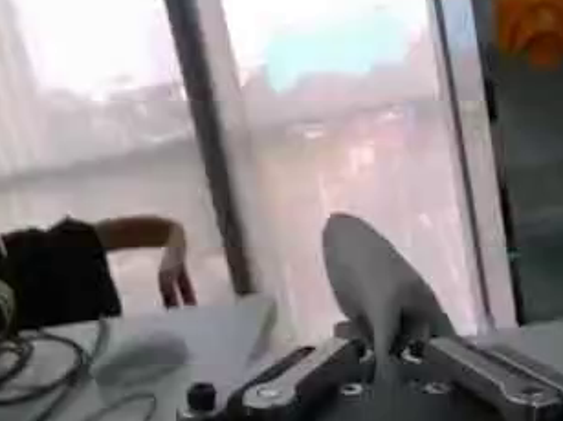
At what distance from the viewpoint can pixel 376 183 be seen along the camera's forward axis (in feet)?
5.714

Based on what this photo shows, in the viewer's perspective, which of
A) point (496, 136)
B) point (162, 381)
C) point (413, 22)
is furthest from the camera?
point (413, 22)

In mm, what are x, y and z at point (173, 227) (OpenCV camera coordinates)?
(-281, 44, 1645)

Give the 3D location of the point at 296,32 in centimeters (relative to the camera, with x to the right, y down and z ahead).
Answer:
(4.3, -50.2, 168.5)

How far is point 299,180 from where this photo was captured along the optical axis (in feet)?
5.887

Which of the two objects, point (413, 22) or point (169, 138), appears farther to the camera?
point (169, 138)

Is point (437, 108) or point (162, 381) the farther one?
point (437, 108)

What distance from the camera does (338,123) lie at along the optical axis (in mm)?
1723

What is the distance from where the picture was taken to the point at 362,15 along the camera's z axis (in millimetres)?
1630

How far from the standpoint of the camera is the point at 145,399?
2.112ft

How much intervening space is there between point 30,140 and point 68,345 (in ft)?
4.234

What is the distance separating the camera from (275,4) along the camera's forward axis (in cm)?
167.8

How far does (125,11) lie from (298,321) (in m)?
1.061

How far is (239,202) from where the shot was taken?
6.091 feet

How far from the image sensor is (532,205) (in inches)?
45.31

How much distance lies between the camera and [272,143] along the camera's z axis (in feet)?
5.855

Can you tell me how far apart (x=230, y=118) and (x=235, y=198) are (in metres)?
0.244

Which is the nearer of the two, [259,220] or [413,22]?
[413,22]

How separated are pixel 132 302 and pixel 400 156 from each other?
948mm

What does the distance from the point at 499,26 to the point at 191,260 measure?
123.7cm

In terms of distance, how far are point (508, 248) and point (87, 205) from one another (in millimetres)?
1395

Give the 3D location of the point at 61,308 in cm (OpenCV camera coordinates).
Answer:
(-57.0, 25.5, 166.6)

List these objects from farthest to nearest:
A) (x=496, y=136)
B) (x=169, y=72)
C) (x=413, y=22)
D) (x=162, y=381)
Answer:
(x=169, y=72) → (x=413, y=22) → (x=496, y=136) → (x=162, y=381)
